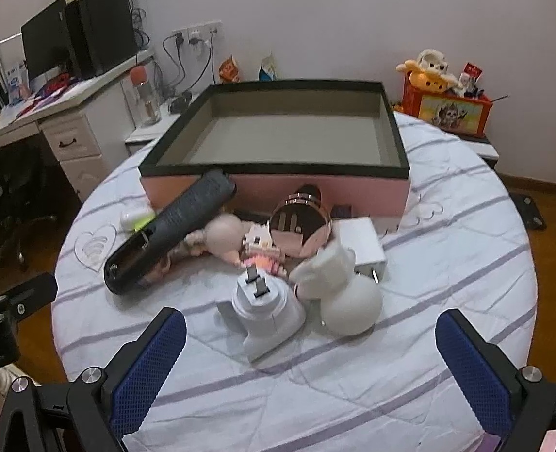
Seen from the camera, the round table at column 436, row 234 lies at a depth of 26 cm.
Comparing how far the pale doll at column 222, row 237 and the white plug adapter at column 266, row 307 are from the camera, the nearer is the white plug adapter.
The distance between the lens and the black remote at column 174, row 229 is 25 cm.
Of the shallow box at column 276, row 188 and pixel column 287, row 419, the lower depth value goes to pixel column 287, row 419.
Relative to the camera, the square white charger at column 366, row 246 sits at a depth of 24 cm.
